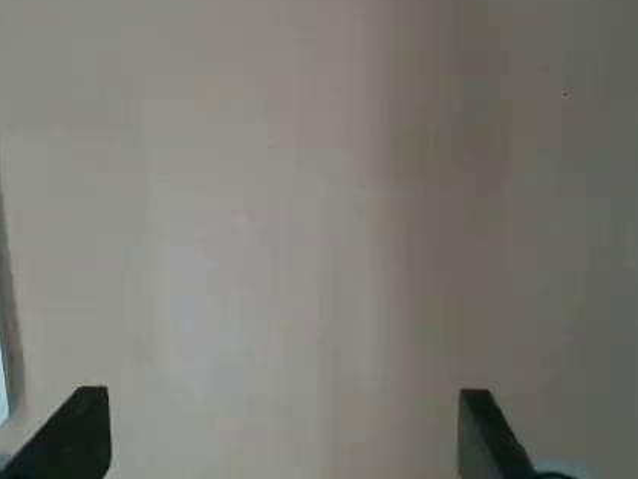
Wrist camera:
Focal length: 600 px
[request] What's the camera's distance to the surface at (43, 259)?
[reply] 0.612 metres.
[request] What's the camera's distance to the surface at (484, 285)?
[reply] 0.613 metres.
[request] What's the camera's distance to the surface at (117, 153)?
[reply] 0.597 metres.
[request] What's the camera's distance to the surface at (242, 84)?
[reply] 0.588 metres.
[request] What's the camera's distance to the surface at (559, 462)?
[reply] 0.635 metres.
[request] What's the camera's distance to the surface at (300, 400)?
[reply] 0.630 metres.
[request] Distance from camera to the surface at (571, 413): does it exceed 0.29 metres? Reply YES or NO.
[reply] YES.
